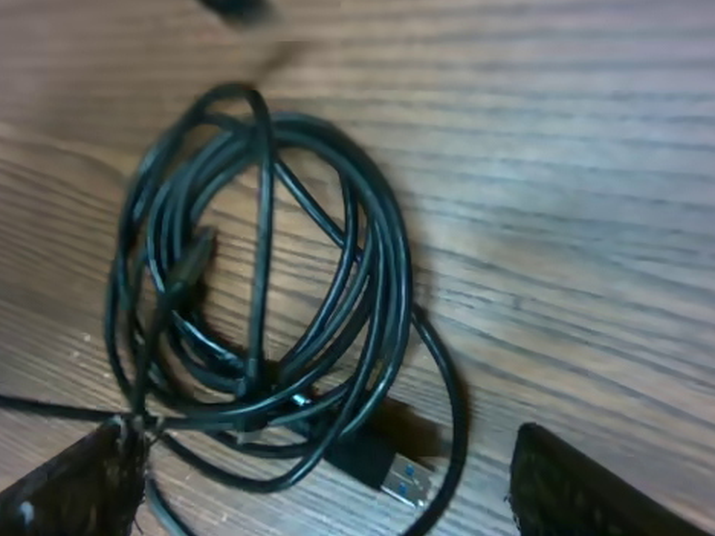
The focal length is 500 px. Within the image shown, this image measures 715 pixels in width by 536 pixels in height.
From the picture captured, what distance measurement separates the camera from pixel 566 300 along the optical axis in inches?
6.28

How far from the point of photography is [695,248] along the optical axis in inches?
5.88

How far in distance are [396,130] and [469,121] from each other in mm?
25

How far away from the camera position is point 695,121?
14.9 centimetres

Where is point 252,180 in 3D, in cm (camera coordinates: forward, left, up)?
(19.2, 4.1, 3.4)

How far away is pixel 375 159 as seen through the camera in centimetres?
17.8

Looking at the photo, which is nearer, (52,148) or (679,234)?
(679,234)

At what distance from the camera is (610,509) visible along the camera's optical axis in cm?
6.5

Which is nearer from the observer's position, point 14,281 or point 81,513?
point 81,513

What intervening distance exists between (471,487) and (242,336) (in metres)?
0.099

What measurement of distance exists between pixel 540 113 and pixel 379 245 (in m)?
0.067

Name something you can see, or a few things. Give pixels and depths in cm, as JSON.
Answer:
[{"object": "silver-ended plug", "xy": [401, 480], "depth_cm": 16.7}]

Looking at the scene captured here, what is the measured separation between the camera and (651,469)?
15.3 cm

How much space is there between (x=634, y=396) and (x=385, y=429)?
0.080m

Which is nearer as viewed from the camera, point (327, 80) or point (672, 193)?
point (672, 193)

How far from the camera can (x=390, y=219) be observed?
0.541 feet

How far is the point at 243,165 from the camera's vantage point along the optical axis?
0.190 m

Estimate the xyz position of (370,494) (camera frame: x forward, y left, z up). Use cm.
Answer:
(17.8, -0.5, -8.1)
